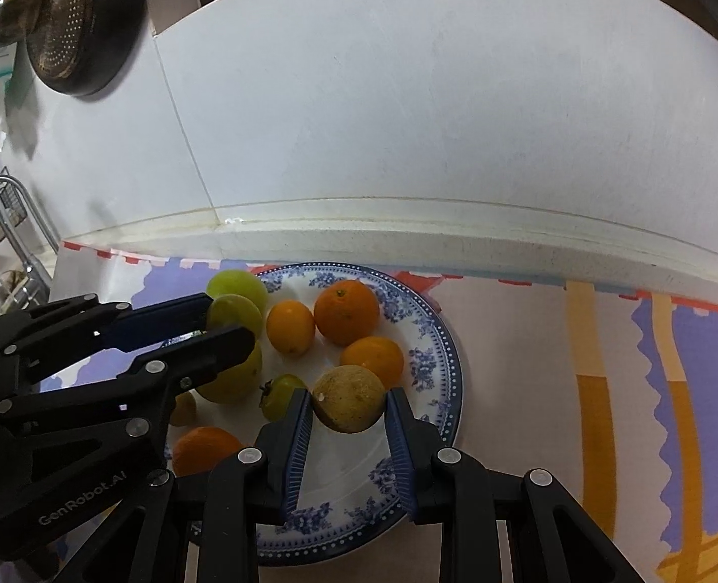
Between the surface at (201, 283) and the surface at (205, 337), the one closer to the camera is the surface at (205, 337).
The camera's distance to the surface at (473, 167) comes out to 18.8 cm.
A straight line from the surface at (418, 469) to the surface at (561, 407) would be 13.0 cm long.
